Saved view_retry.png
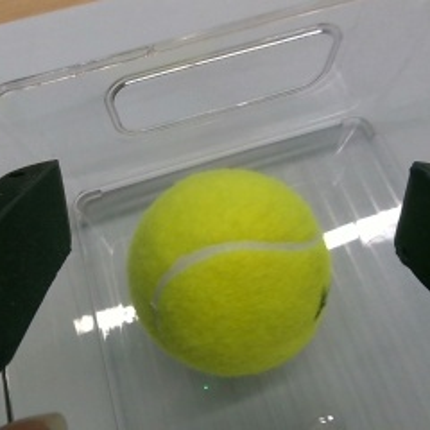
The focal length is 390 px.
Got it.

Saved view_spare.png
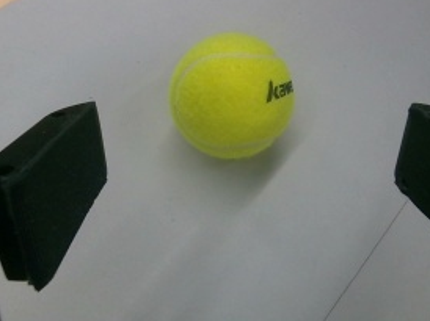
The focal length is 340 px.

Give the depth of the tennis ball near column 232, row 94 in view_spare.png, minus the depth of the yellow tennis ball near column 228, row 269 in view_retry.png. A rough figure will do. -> 5 cm
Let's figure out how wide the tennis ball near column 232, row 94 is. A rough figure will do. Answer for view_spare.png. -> 6 cm
